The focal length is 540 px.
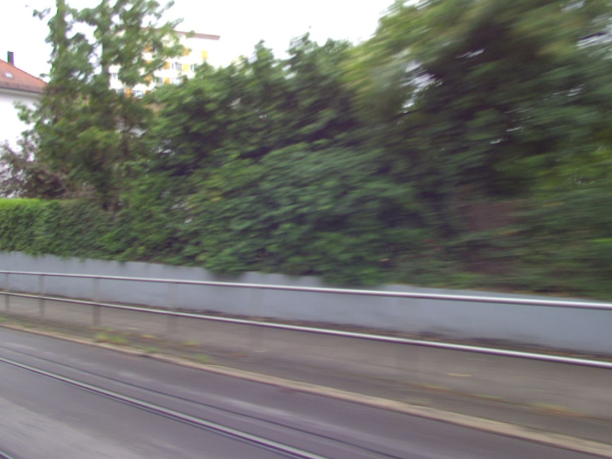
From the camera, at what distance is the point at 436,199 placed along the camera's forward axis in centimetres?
879

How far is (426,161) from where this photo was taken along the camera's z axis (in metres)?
8.08

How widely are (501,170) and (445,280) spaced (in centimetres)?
165

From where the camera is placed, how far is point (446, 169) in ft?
25.8

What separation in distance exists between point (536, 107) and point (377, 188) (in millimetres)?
2344

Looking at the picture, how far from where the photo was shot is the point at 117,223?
12.8m

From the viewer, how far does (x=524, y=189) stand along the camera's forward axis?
7764 mm

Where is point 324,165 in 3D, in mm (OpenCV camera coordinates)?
(291, -1008, 8886)

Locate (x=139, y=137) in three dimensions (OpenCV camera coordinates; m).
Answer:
(-4.12, -2.20, 13.02)

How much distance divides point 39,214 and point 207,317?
7952mm

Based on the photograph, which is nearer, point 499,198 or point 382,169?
point 499,198

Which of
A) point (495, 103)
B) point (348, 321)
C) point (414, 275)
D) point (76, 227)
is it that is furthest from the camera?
point (76, 227)

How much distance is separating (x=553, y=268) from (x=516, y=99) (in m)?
2.32

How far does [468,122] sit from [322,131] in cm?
308

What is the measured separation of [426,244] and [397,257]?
1.59 m

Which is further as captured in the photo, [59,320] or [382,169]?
[59,320]

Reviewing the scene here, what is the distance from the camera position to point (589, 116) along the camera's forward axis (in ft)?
22.5

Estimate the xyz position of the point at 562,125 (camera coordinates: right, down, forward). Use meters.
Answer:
(3.19, -1.26, 7.06)

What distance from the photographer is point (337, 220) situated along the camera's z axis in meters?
8.76

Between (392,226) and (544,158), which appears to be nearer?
(544,158)

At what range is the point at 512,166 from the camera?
24.2 ft

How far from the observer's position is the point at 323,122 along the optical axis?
31.1 feet

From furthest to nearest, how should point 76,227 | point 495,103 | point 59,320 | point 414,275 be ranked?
point 76,227 > point 59,320 > point 414,275 > point 495,103
